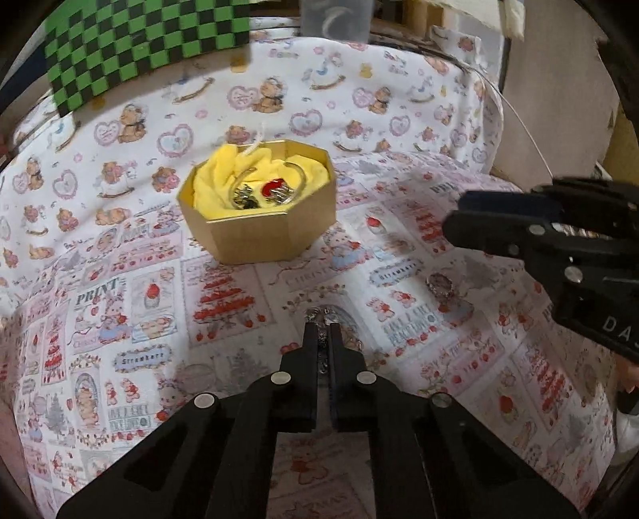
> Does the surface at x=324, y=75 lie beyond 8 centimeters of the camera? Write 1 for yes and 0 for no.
1
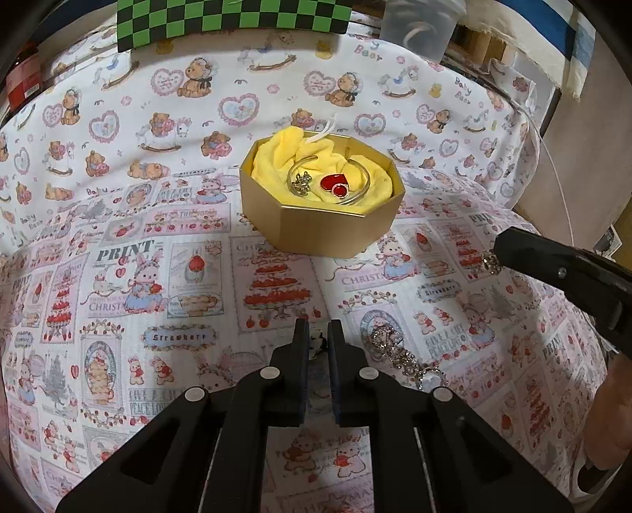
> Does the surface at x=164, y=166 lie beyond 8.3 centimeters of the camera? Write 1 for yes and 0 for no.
1
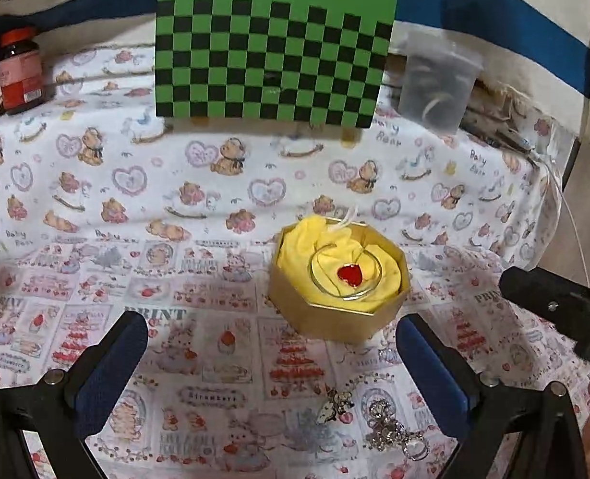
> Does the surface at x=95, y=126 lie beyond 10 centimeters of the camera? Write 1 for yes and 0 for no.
1
